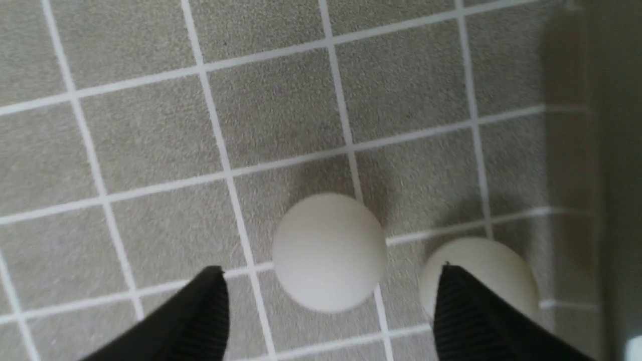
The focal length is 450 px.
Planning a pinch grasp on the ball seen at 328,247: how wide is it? The ball seen at 328,247: about 39 mm.
